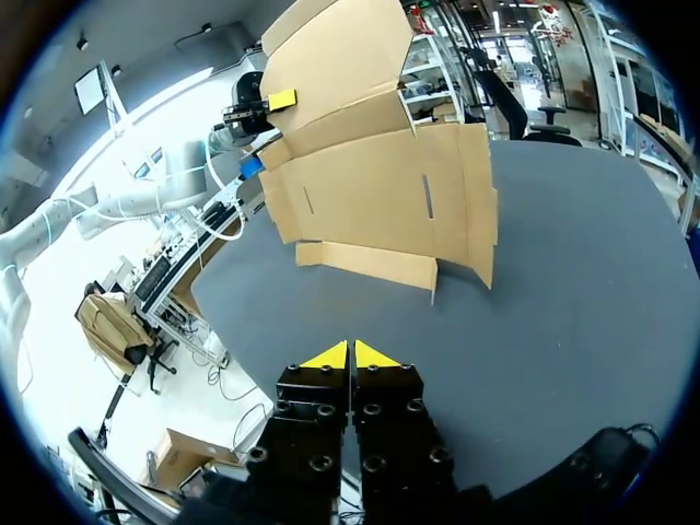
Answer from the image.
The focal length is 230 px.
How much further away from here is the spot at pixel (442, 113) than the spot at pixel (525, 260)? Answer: 191.7 centimeters
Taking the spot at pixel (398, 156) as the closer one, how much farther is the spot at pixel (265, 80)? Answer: 5.4 centimeters
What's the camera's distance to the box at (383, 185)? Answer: 22.5 centimeters
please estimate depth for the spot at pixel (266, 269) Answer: 44.1 centimeters
